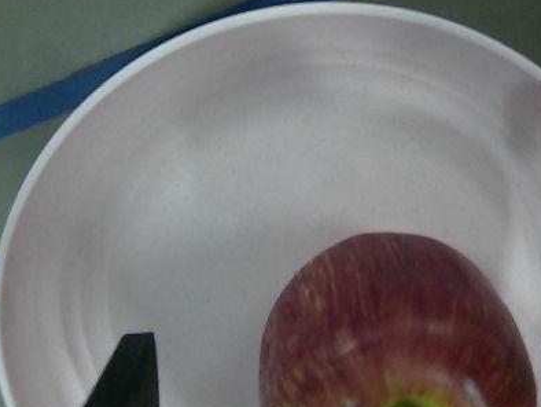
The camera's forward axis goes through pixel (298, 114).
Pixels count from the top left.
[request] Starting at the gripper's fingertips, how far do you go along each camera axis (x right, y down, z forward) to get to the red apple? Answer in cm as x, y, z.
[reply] [0.9, -0.7, -1.6]
